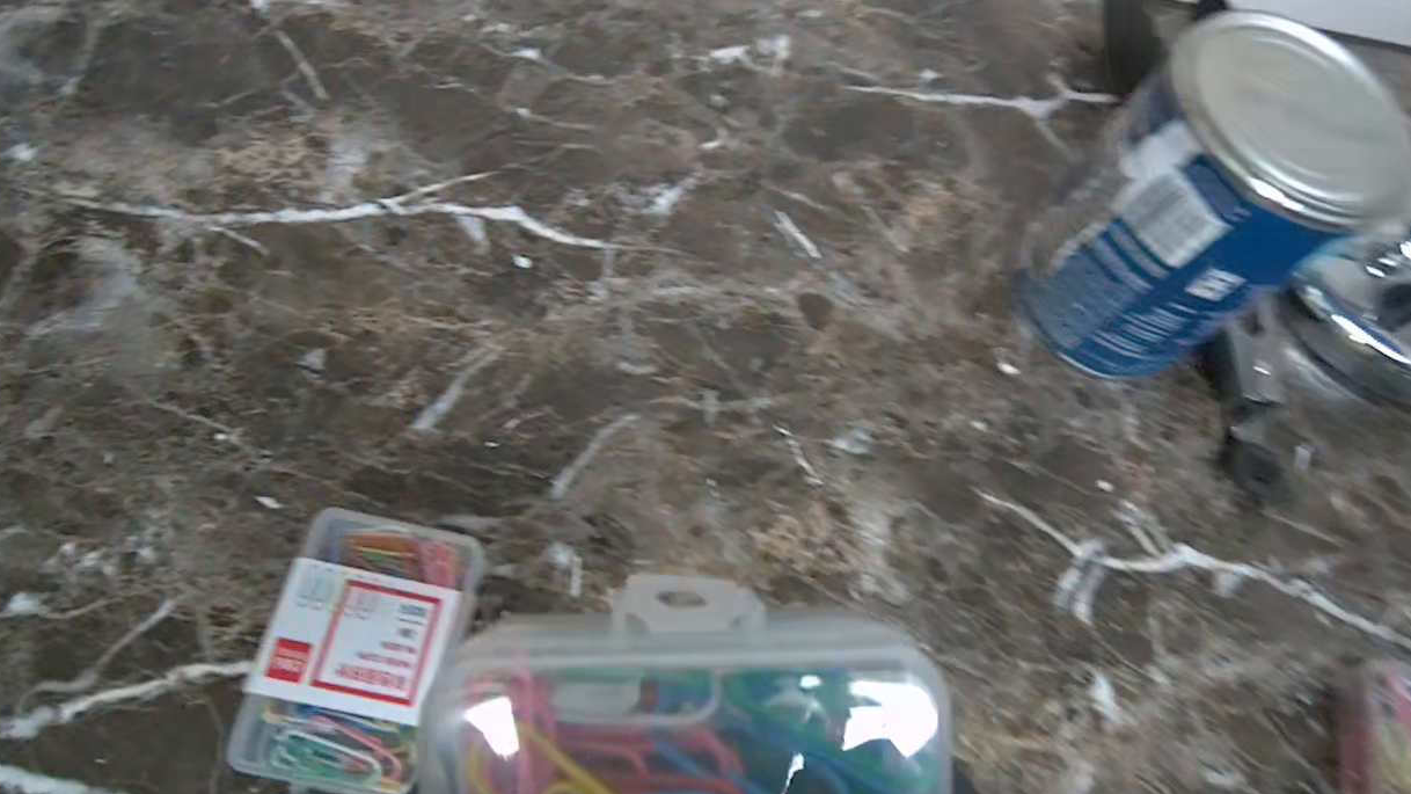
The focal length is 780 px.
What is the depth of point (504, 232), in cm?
31.6
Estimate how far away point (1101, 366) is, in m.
0.330
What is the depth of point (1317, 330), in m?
0.361
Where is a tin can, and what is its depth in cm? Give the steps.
Position in the image: (1256, 151)
Edge pixels: (1133, 95), (1264, 290)
Apparent size = √((1264 − 1133)² + (290 − 95)²) = 235 px
Physical size ≈ 7.8 cm
Depth = focal length × physical size ÷ apparent size = 780 × 7.8 ÷ 235 = 25.9 cm
